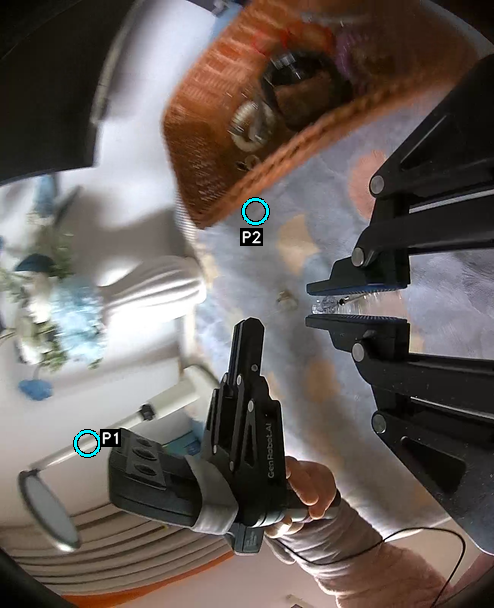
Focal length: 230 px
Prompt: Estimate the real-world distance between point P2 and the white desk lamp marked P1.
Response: 0.475 metres

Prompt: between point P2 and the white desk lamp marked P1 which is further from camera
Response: The white desk lamp marked P1

